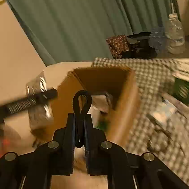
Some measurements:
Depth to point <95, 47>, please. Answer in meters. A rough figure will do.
I'd say 1.36 m.
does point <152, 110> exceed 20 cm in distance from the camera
Yes
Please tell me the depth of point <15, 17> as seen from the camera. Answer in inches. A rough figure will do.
That's 26 in.
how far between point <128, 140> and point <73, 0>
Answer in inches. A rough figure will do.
About 48 in.
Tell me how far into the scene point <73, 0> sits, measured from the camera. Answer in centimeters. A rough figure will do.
Approximately 106 cm.
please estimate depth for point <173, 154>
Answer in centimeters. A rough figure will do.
Roughly 29 cm.
